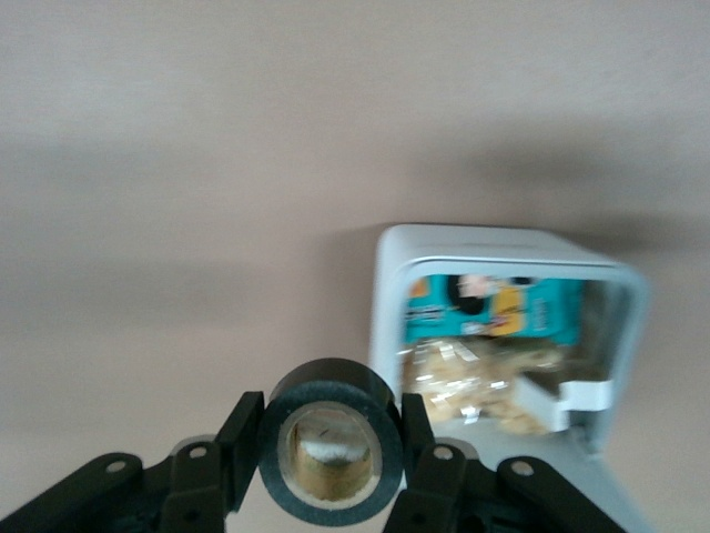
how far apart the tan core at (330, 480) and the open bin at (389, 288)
around 0.11 meters
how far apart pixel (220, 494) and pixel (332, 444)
around 0.07 meters
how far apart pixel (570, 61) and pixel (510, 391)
around 0.24 meters
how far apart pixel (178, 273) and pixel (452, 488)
around 0.31 meters
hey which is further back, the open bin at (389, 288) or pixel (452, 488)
the open bin at (389, 288)
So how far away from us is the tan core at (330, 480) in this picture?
around 0.16 meters
